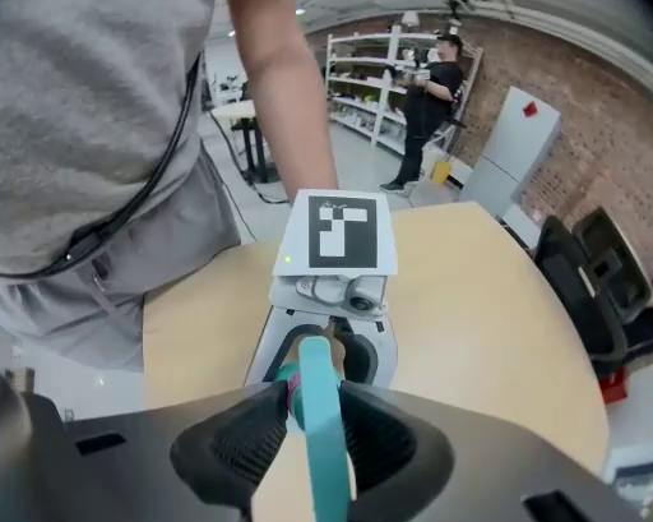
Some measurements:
Input: does point (458, 184) sit closer to the lens than point (316, 282) does
Answer yes or no.
Output: no
Input: Which is nearer to us in this shot, point (322, 248) or point (425, 375)?
Output: point (322, 248)
Input: Less than 20 cm between the lens and point (322, 259)? Answer yes or no.
Output: yes
Input: Give me the depth of point (403, 365).
Output: ~25.5 cm
Input: What's the distance from my viewpoint to point (392, 124)?
Output: ~249.9 cm
Input: What is the distance between point (458, 184) and point (425, 375), measured point to point?
Output: ~285.8 cm
